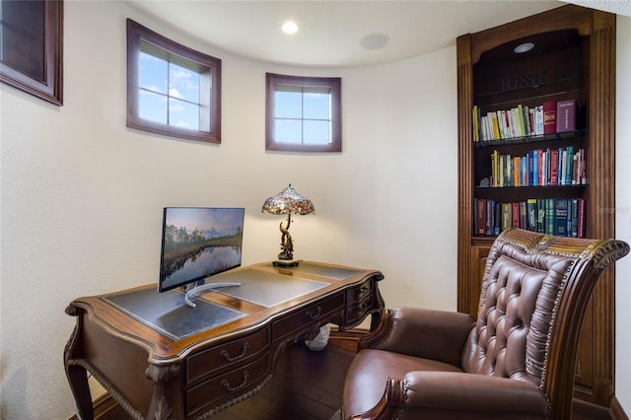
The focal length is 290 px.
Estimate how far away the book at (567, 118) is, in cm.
193.0
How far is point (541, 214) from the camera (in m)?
2.066
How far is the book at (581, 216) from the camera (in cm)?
189.1
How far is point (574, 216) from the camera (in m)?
1.940
